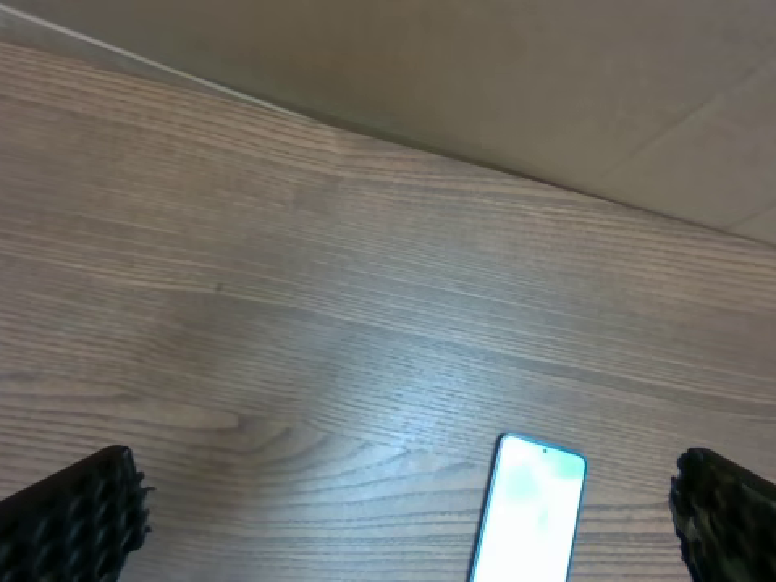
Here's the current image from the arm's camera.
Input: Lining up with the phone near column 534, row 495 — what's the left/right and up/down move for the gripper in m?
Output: 0.110 m right, 0.252 m down
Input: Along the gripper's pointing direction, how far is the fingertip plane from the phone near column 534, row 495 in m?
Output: around 0.228 m
